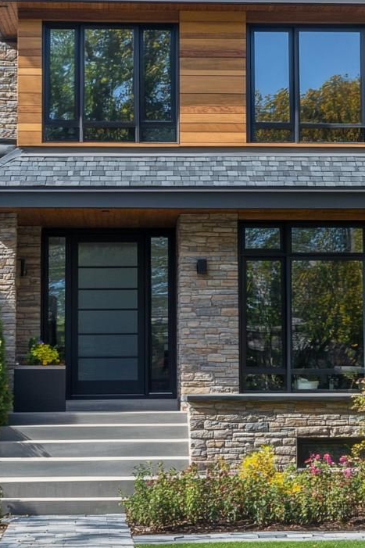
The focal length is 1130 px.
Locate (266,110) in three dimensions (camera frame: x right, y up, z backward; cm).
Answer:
(119, 232, -1588)

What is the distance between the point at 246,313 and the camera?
15505 millimetres

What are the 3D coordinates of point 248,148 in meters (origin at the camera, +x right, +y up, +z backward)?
(0.92, 1.77, -15.77)

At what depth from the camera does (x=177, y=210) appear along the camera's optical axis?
15021 millimetres

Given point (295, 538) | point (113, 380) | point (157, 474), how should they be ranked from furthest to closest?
point (113, 380)
point (157, 474)
point (295, 538)

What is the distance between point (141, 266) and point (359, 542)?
6815mm

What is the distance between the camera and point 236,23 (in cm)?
1572

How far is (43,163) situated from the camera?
50.6 feet

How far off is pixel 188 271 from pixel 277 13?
12.8ft

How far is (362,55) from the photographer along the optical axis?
1584 centimetres

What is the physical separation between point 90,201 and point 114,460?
3.32 meters

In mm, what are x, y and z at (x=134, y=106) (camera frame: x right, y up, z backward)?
(-679, 2371, -15896)

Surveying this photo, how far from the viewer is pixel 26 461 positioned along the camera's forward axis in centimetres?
1405

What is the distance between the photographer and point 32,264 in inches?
639

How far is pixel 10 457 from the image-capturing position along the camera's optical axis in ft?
46.9

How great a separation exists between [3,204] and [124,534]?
4.91 m

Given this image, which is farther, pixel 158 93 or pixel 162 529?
pixel 158 93

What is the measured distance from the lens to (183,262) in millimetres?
15191

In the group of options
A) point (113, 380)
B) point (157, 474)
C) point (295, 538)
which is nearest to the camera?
point (295, 538)

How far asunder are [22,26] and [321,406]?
665 cm

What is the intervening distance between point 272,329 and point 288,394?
102cm

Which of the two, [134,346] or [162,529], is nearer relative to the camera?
[162,529]
